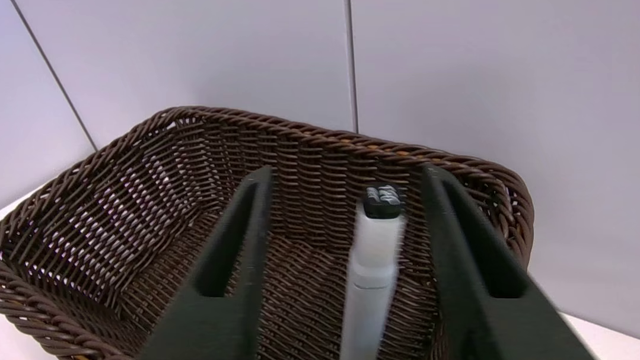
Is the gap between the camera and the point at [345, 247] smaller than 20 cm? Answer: No
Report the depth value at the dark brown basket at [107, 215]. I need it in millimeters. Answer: 304 mm
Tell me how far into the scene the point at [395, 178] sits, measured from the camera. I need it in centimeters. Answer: 26.0 cm
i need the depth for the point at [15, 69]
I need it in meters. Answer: 0.425 m
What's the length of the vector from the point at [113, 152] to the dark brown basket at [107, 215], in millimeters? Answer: 51 mm
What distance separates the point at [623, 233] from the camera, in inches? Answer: 8.9 in
